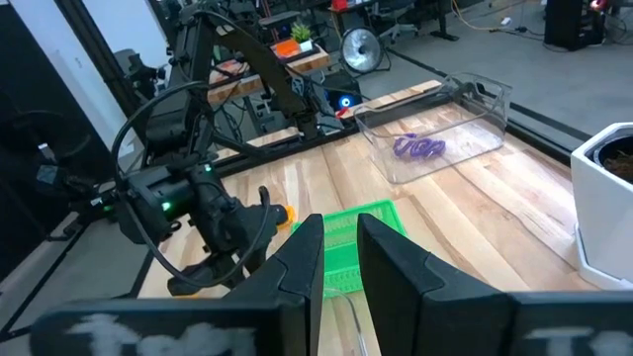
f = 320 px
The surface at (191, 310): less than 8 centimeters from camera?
Yes.
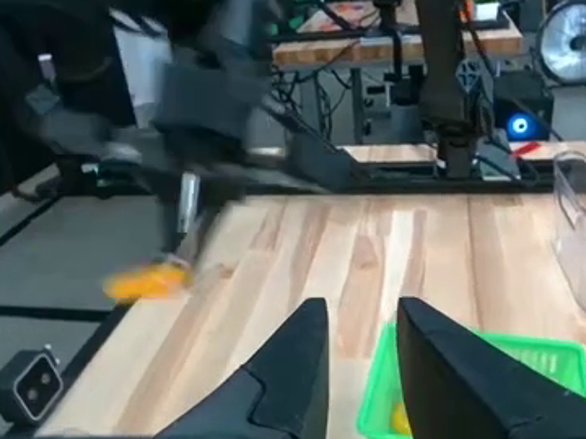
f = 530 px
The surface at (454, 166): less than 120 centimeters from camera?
Yes.
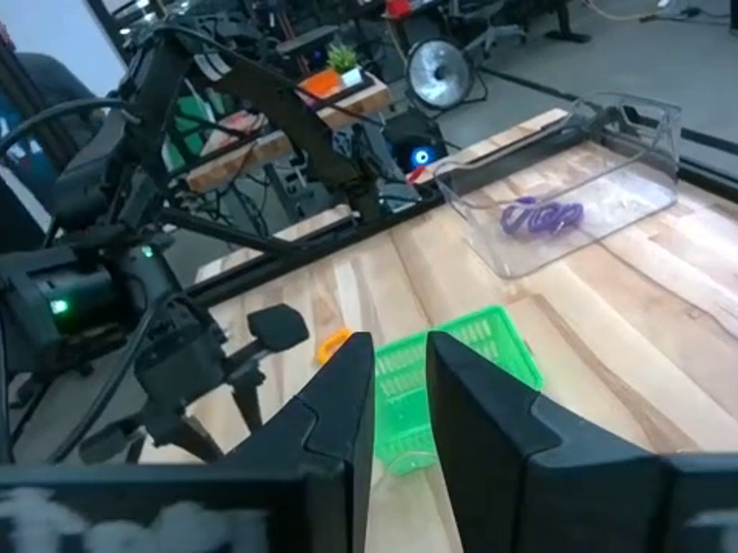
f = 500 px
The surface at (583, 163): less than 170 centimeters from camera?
Yes.
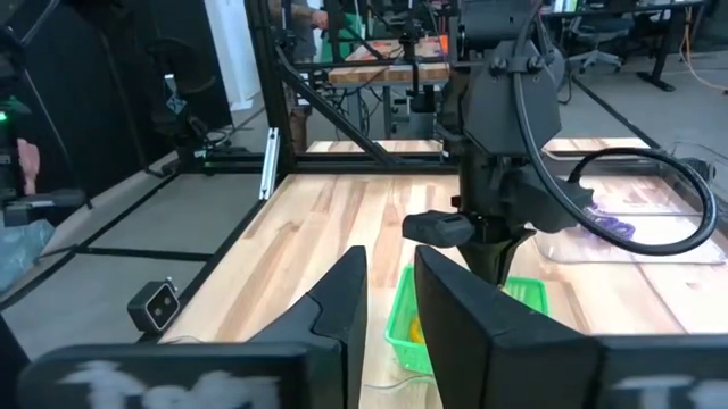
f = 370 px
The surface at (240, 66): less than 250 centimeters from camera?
No.
